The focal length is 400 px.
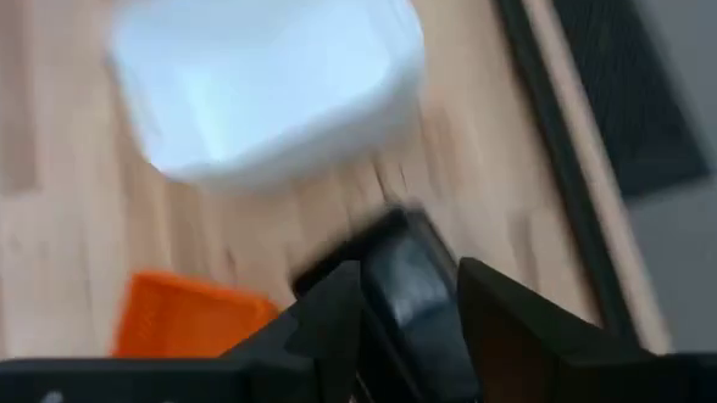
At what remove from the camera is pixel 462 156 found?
1.230 ft

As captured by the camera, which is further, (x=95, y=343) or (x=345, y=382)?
(x=95, y=343)

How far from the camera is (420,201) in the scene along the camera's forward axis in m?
0.371

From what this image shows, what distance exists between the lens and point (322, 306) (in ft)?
0.248

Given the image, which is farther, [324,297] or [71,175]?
[71,175]

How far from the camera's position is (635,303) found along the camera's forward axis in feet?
1.068

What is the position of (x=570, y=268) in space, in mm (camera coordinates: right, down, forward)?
(186, 59, 341)

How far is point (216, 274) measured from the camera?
38.2cm

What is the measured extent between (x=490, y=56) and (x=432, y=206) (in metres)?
0.163

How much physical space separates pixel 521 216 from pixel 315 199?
19.3 cm

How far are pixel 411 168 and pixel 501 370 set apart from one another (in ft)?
1.020

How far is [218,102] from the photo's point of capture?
1.195 feet

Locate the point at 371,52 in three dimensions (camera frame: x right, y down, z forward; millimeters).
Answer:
(12, -139, 370)

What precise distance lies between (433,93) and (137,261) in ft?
1.114

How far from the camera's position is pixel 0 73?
465mm

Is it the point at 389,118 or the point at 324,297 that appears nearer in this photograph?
the point at 324,297

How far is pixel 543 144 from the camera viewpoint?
0.366 m

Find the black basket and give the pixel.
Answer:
[410,286]
